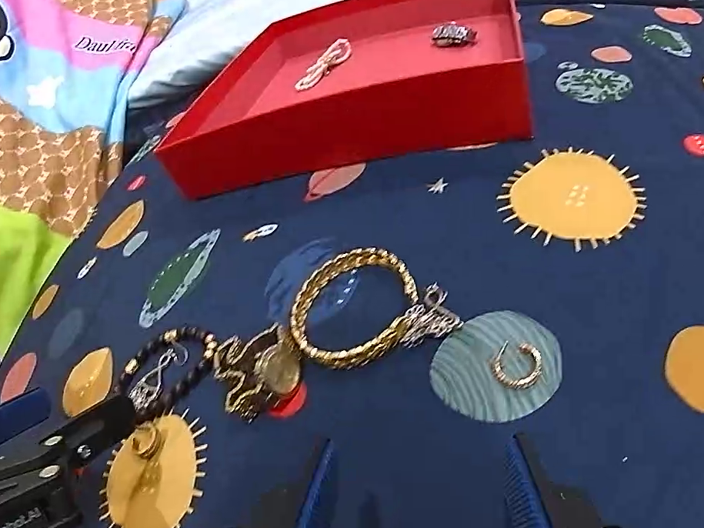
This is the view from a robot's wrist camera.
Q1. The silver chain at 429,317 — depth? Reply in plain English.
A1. The camera is 19.6 centimetres from the silver chain at 429,317.

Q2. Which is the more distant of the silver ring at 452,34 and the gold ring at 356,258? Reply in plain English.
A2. That would be the silver ring.

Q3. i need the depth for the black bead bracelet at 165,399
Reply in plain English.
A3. About 20.7 centimetres from the camera.

